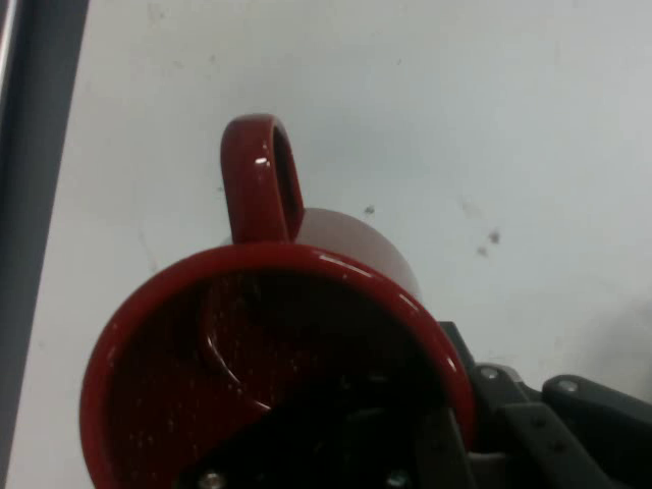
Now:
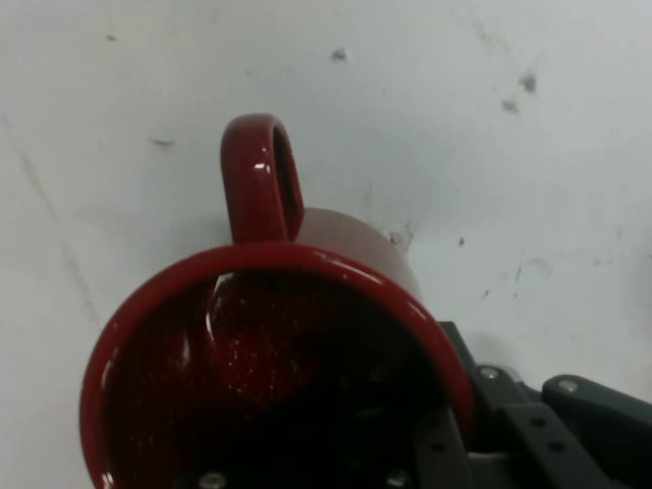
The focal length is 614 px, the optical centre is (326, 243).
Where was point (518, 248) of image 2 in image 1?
[487, 344]
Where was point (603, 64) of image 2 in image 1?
[546, 225]
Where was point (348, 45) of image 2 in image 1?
[379, 201]
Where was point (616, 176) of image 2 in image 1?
[555, 299]
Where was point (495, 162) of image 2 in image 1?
[473, 284]
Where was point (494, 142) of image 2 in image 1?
[473, 270]
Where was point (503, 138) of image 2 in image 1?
[479, 268]
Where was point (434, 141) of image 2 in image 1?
[433, 267]
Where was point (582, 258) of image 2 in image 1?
[531, 354]
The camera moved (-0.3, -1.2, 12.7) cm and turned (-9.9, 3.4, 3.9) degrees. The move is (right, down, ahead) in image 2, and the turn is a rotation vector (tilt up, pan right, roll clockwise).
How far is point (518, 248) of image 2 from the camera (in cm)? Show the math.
Same point in image 1: (487, 344)
Lens distortion: small
With the camera's turn undone = (487, 344) rotated by (9.9, -3.4, -3.9) degrees = (450, 227)
Disparity in x = 450 - 518 = -68 px
Pixels from centre = 450 - 326 = 124 px
Depth = (focal length * move right - pixels from centre * move ahead) / disparity = (614 * (-0.3) - 124 * 12.7) / (-68) = (-184.2 - 1574.8) / (-68) = -1759 / (-68) = 25.9 cm
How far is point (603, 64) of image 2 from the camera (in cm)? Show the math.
Same point in image 1: (546, 225)
Lens distortion: small
With the camera's turn undone = (546, 225) rotated by (9.9, -3.4, -3.9) degrees = (505, 105)
Disparity in x = 505 - 603 = -98 px
Pixels from centre = 505 - 326 = 179 px
Depth = (focal length * move right - pixels from centre * move ahead) / disparity = (614 * (-0.3) - 179 * 12.7) / (-98) = (-184.2 - 2273.3) / (-98) = -2457.5 / (-98) = 25.1 cm
